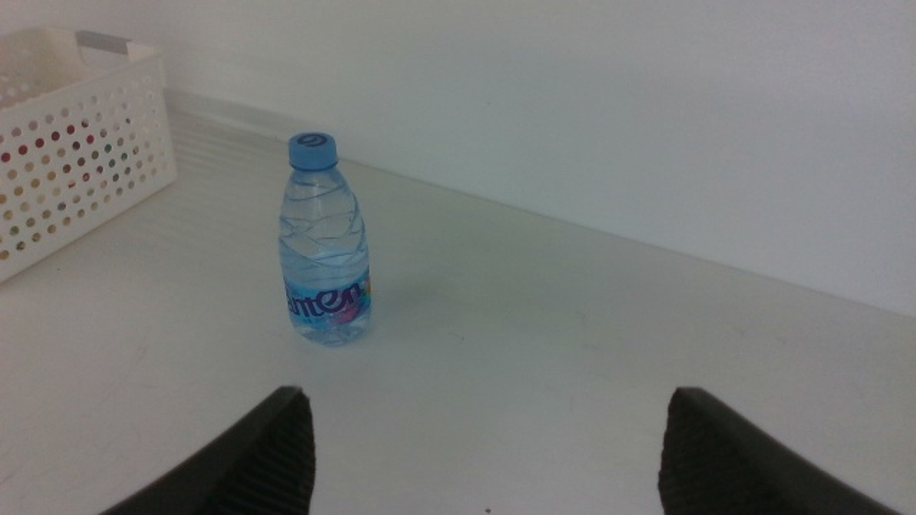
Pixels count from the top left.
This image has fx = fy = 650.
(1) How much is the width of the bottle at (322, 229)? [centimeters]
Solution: Width-wise, the bottle at (322, 229) comes in at 5.9 cm.
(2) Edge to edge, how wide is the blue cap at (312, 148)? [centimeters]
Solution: The blue cap at (312, 148) is approximately 3.0 cm in width.
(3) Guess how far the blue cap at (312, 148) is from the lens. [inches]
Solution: The camera sees the blue cap at (312, 148) at a depth of 16.8 in.
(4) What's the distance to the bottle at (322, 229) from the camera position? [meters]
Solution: Looking through the camera, the bottle at (322, 229) is about 0.449 m away.
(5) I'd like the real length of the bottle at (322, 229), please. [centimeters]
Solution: The estimate for the length of the bottle at (322, 229) is 16.4 cm.
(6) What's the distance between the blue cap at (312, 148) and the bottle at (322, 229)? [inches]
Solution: A string stretched from the blue cap at (312, 148) to the bottle at (322, 229) would measure 2.3 in.
